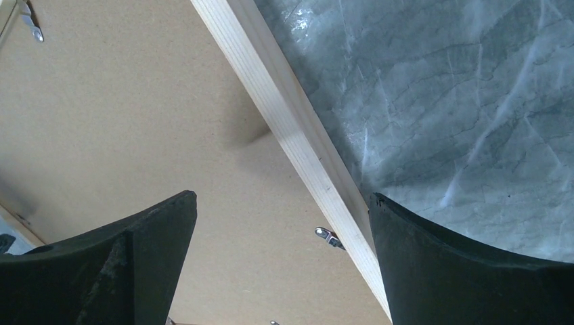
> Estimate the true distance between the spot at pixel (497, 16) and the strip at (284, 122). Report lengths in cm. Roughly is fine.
9 centimetres
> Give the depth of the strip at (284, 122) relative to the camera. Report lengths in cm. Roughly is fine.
14 centimetres
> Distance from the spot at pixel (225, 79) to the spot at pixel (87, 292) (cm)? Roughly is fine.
11 centimetres
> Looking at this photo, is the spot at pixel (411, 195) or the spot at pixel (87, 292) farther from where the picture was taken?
the spot at pixel (411, 195)
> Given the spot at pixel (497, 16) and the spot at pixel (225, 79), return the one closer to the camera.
the spot at pixel (497, 16)
